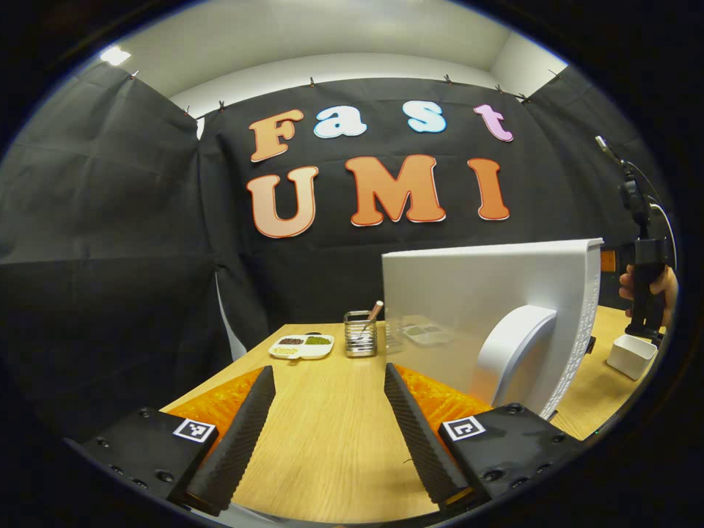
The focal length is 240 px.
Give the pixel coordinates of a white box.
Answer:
(631,355)

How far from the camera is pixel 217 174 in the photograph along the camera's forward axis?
34.87 inches

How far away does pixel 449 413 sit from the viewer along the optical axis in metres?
0.08

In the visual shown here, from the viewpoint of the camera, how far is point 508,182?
778 millimetres

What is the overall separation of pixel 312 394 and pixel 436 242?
734mm

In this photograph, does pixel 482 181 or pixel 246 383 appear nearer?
pixel 246 383

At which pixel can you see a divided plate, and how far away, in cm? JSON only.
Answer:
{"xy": [301, 345], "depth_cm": 56.6}

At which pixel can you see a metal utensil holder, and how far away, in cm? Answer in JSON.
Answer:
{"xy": [361, 334], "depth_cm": 53.3}

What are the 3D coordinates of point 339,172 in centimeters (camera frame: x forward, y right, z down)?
(85.6, -4.2, -40.6)

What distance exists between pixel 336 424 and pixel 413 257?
0.29m

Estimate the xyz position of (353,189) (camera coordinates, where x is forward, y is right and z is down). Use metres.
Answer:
(0.857, 0.012, -0.323)

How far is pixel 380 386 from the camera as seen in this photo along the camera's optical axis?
0.36 metres

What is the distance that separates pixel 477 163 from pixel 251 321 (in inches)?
49.77

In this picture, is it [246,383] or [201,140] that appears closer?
[246,383]

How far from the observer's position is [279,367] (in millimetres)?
447

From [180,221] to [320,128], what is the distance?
29.05 inches

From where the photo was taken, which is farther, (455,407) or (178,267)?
(178,267)

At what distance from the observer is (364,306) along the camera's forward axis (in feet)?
3.02

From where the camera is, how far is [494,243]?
0.80 metres

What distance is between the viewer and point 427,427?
0.233 feet
